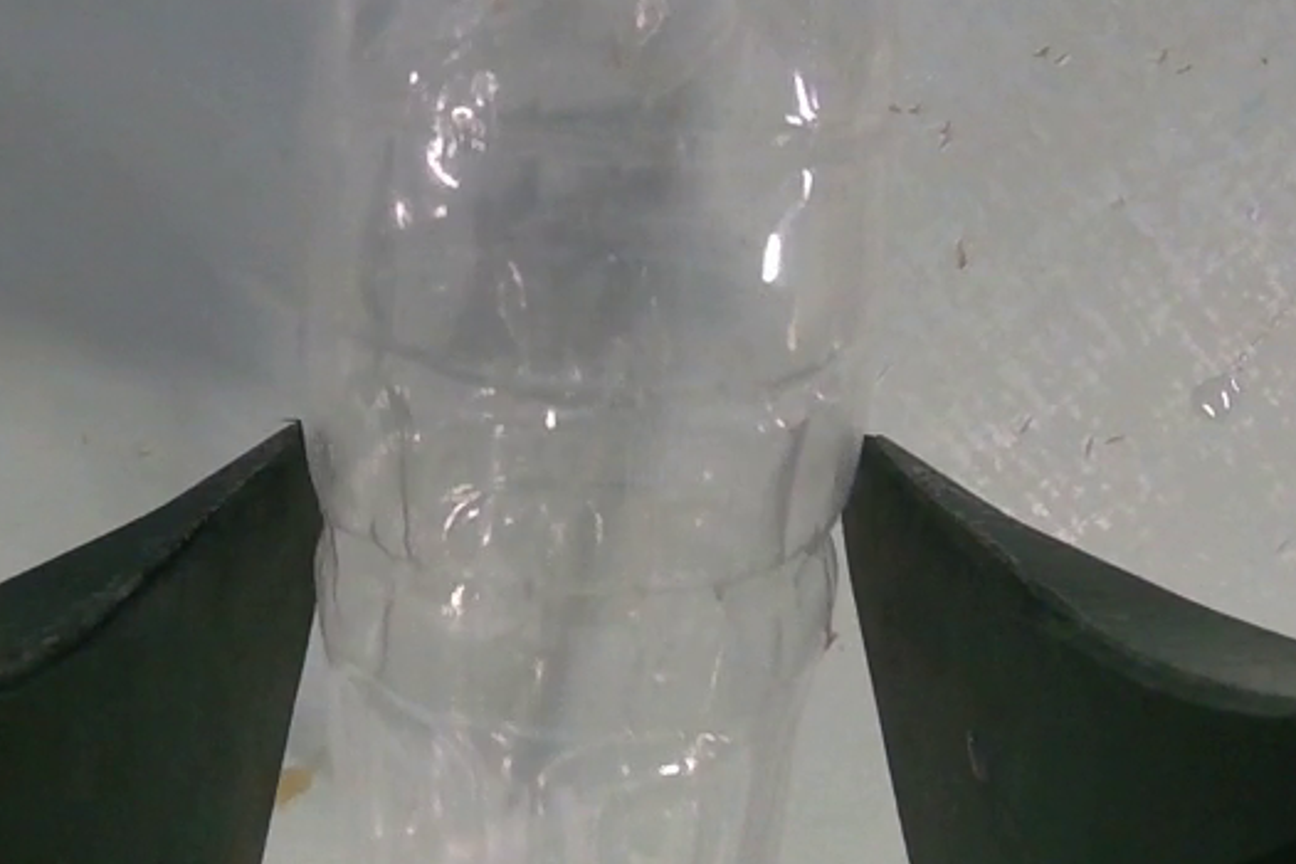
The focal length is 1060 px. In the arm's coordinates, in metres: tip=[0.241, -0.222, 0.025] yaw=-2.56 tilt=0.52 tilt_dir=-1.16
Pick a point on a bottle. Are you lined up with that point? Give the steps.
Bottle: at (598, 77)
Going straight down, the gripper lands at: (571, 420)
Offset right in the picture ≈ 0.004 m
Offset up in the picture ≈ 0.050 m
Picture right, in the arm's axes = (cos(yaw), sin(yaw)) = (cos(-2.56), sin(-2.56)) = (-0.836, -0.549)
Picture up, in the arm's axes = (-sin(yaw), cos(yaw)) = (0.549, -0.836)
Move = offset right * picture right + offset up * picture up = 0.004 * (-0.836, -0.549) + 0.050 * (0.549, -0.836) = (0.024, -0.044) m
Target = tip + move = (0.241, -0.222) + (0.024, -0.044) = (0.265, -0.266) m
Length of the move = sqrt(0.024^2 + (-0.044)^2) = 0.050 m
Lined up (within 0.02 m)? 0.050 >= 0.02, so no
